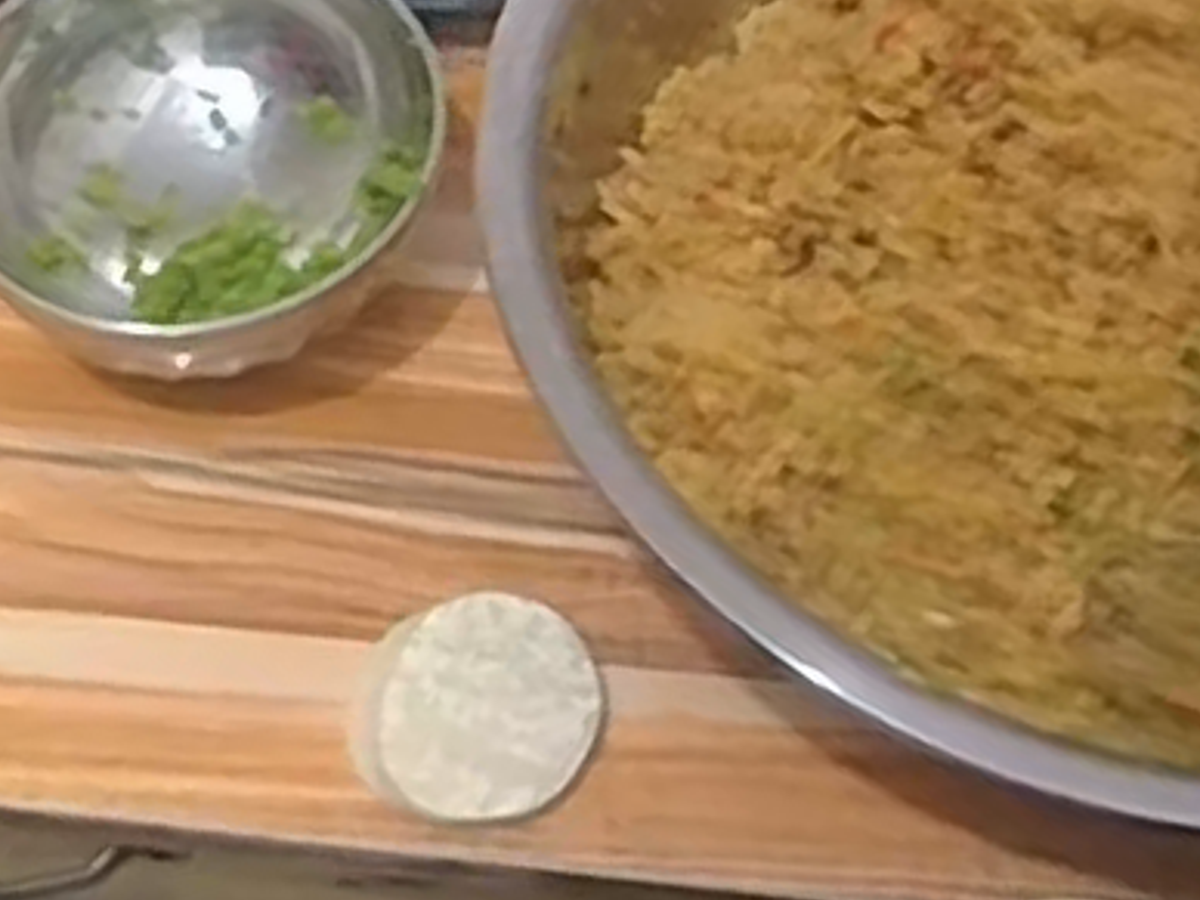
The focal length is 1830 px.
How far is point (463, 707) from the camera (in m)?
0.502
